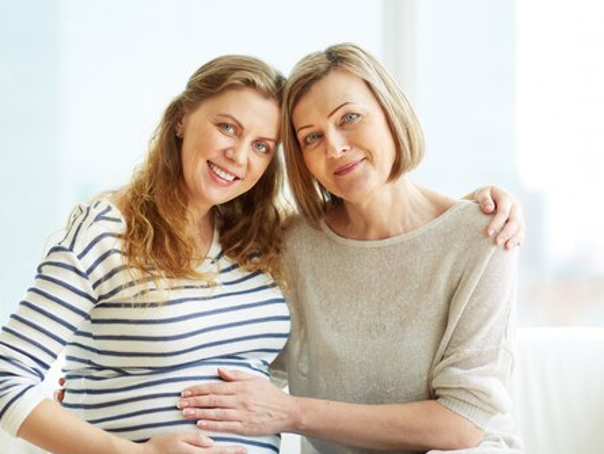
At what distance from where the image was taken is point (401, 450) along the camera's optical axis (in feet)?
6.74

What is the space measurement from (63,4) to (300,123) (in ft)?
6.18

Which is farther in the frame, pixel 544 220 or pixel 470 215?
pixel 544 220

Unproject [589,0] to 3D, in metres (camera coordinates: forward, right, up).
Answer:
(3.62, 1.02, 0.80)

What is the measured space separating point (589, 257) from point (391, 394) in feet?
5.95

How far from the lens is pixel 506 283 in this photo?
6.62 feet

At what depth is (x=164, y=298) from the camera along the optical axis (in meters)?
1.92

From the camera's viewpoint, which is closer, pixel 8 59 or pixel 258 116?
pixel 258 116

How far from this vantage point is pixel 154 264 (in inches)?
75.8

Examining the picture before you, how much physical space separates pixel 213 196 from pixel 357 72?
383 mm

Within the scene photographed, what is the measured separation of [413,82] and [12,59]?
1436mm

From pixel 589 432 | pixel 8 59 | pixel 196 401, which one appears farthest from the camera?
pixel 8 59

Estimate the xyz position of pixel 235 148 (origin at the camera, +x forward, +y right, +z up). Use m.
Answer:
(2.02, -0.13, 0.16)

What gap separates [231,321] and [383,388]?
1.12ft

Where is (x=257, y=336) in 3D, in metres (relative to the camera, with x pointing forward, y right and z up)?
(2.06, -0.09, -0.22)

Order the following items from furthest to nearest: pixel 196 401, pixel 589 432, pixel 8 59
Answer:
pixel 8 59 → pixel 589 432 → pixel 196 401

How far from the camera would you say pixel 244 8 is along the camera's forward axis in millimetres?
3632

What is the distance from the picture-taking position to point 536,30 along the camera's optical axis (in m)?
3.63

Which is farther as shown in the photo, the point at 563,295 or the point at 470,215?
the point at 563,295

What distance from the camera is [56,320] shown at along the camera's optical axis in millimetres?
1827

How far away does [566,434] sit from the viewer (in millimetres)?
2595

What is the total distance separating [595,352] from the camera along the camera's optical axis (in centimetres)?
266

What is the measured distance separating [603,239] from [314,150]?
189 cm
